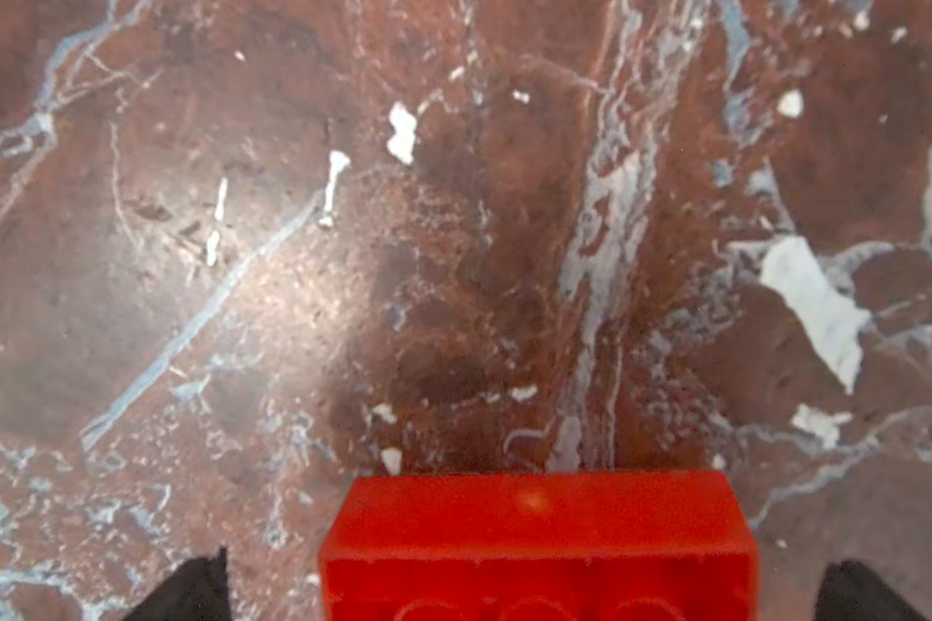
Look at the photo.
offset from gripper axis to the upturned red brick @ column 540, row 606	Right: 0.5 centimetres and down: 0.6 centimetres
